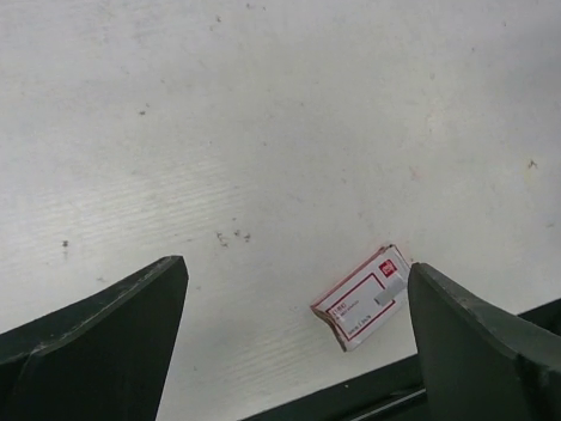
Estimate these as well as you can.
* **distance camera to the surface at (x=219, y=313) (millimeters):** 311
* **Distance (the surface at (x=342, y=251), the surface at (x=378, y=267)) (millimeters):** 27
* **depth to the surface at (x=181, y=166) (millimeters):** 317
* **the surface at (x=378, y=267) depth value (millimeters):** 323
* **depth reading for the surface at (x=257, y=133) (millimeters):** 327
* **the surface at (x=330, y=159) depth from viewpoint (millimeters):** 333
